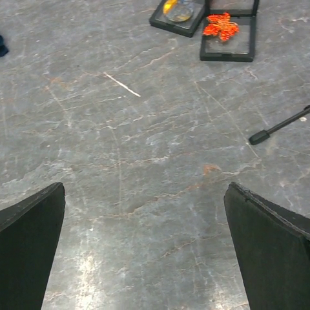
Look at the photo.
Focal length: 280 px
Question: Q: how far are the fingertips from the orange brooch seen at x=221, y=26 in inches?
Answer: 12.1 inches

